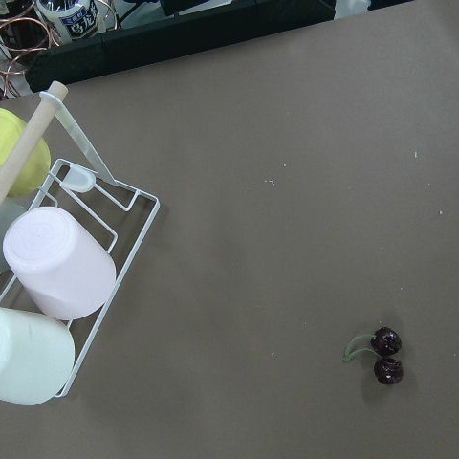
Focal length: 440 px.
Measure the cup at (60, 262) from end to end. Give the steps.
True size ≈ 9.9 cm
Endpoints: (25, 213), (94, 310)
Size in the image = sqrt((94 - 25)^2 + (310 - 213)^2) = 119 px
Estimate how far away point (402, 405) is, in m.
0.42
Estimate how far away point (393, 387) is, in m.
0.43
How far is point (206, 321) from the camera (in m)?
0.46
